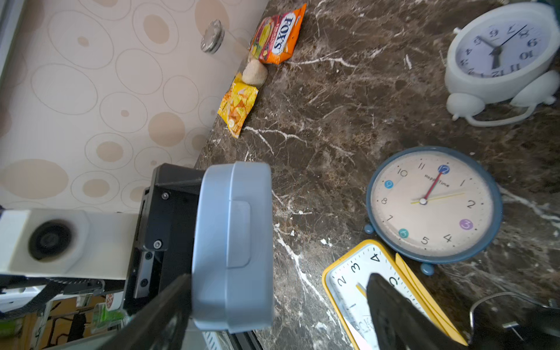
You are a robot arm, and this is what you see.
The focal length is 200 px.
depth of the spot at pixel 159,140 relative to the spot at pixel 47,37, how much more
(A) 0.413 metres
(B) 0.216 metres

(B) 0.216 metres

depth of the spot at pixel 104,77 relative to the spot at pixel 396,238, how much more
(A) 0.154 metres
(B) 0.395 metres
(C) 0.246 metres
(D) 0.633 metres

(C) 0.246 metres

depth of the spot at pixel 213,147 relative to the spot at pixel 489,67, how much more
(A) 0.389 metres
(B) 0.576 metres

(A) 0.389 metres

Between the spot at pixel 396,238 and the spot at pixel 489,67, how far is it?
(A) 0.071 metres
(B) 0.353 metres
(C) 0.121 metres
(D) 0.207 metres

(D) 0.207 metres

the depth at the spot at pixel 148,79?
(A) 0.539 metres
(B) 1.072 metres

(A) 0.539 metres

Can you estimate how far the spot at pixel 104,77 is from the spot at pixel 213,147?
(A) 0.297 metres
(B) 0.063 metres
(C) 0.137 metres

(A) 0.297 metres

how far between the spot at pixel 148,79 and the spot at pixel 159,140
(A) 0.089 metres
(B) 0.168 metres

(B) 0.168 metres

